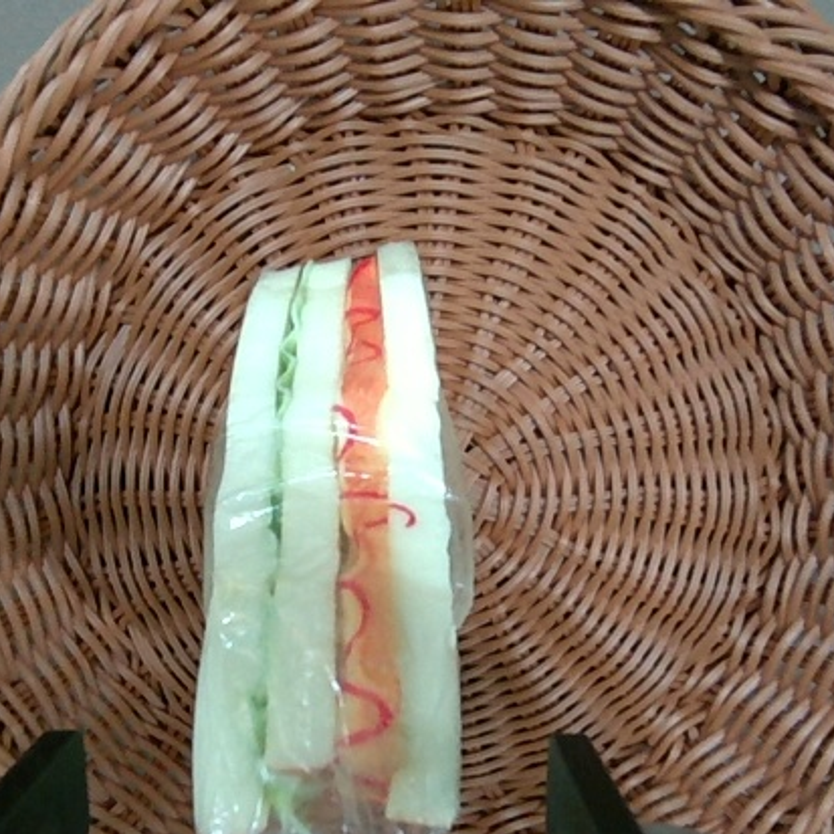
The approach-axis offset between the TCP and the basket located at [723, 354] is 3.4 in.
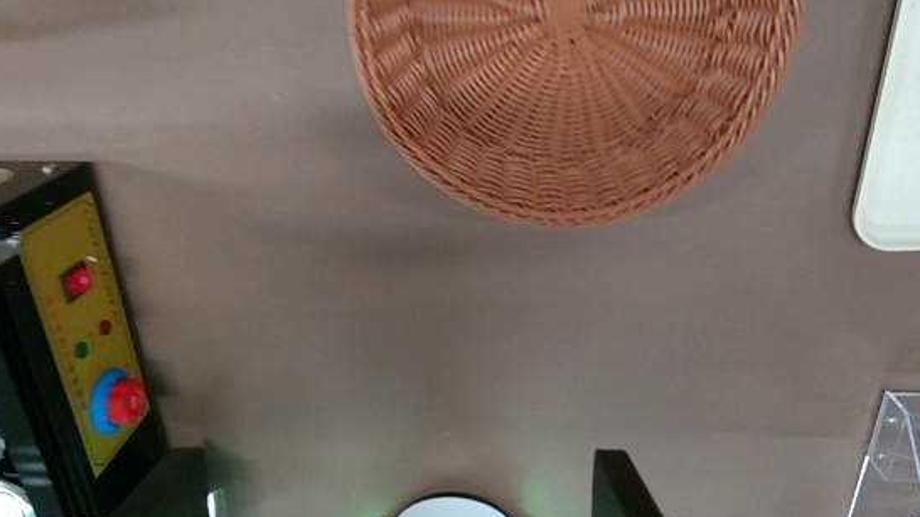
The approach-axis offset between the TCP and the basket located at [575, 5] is 12.9 in.
